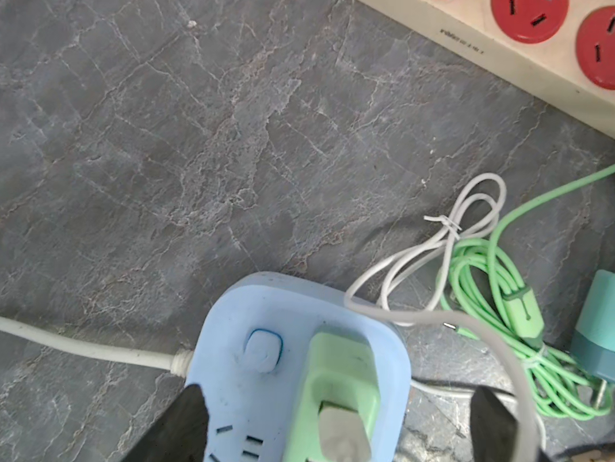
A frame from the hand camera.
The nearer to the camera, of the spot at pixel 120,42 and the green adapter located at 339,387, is the green adapter located at 339,387.
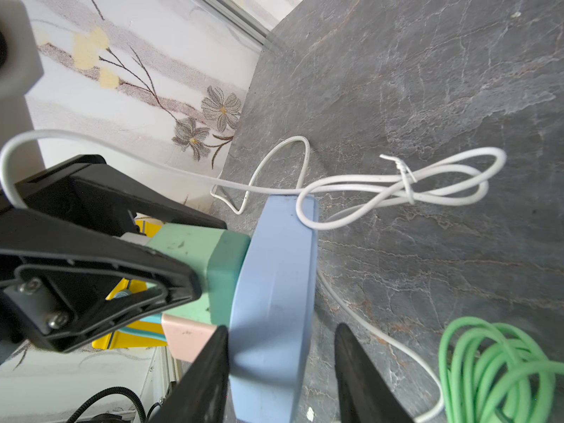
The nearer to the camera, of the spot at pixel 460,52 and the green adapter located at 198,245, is the green adapter located at 198,245.
